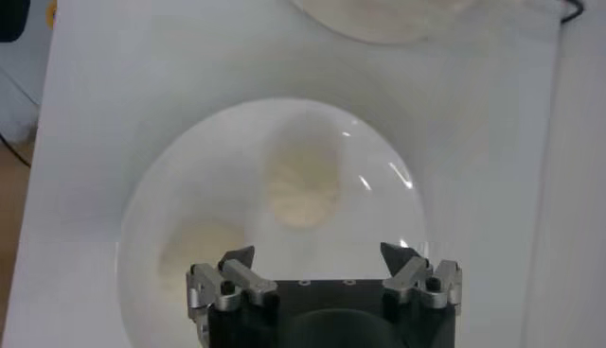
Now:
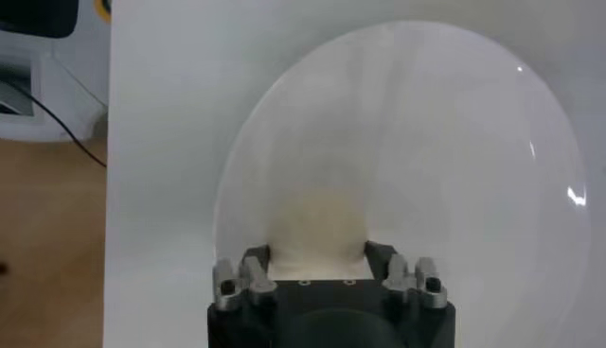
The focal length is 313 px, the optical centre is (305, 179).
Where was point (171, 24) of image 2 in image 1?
[101, 75]
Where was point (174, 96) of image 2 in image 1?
[97, 133]
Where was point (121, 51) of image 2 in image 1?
[53, 92]
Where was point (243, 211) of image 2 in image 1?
[145, 231]
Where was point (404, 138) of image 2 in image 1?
[287, 182]
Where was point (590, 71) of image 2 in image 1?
[436, 142]
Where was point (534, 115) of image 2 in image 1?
[386, 173]
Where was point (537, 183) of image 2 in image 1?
[388, 224]
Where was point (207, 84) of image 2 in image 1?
[127, 126]
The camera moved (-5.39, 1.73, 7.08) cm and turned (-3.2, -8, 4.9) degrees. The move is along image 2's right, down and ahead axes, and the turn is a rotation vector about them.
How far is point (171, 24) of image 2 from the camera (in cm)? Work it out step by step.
Match in image 1: (101, 75)
Lens distortion: small
Corrected for the turn = (101, 75) rotated by (3.2, 8, -4.9) degrees = (147, 79)
Shift in y = 79 − 24 = 55 px
Pixels from centre = 79 − 179 = -100 px
Depth = (focal length × move down − pixels from centre × move ahead) / shift = (313 × 1.73 − (-100) × 7.08) / 55 = (541.49 − (-708)) / 55 = 1249.49 / 55 = 22.7 cm
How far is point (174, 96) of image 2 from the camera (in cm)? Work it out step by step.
Match in image 1: (97, 133)
Lens distortion: small
Corrected for the turn = (97, 133) rotated by (3.2, 8, -4.9) degrees = (150, 134)
Shift in y = 134 − 96 = 38 px
Pixels from centre = 134 − 179 = -45 px
Depth = (focal length × move down − pixels from centre × move ahead) / shift = (313 × 1.73 − (-45) × 7.08) / 38 = (541.49 − (-318.6)) / 38 = 860.09 / 38 = 22.6 cm
